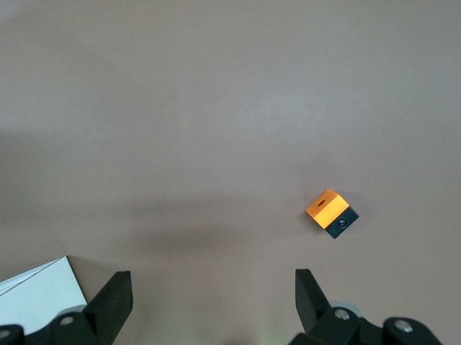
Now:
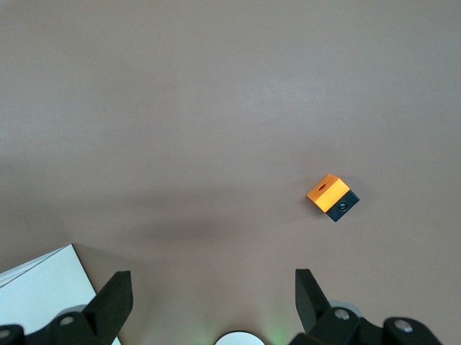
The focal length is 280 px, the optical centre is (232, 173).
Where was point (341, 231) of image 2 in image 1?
[340, 248]
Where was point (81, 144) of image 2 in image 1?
[80, 156]
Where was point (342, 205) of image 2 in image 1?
[341, 222]
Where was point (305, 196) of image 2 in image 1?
[304, 212]
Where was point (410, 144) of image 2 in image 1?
[410, 160]
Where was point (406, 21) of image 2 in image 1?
[405, 40]
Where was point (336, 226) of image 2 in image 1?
[335, 243]
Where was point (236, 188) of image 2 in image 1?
[234, 202]
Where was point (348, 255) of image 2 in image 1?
[347, 272]
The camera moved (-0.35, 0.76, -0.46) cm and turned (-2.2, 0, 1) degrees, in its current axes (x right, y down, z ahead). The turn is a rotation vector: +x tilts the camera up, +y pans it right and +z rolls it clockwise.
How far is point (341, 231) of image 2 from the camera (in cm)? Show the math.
In image 1: (340, 248)
Lens distortion: small
Corrected for the turn = (340, 248) rotated by (2.2, 0, -1) degrees = (340, 235)
Disparity in y = 235 - 231 = 4 px, too small to triangulate
Depth ≈ 66.6 cm
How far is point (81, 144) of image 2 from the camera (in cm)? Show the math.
In image 1: (80, 156)
Lens distortion: small
Corrected for the turn = (80, 156) rotated by (2.2, 0, -1) degrees = (79, 148)
Disparity in y = 148 - 144 = 4 px, too small to triangulate
Depth ≈ 65.5 cm
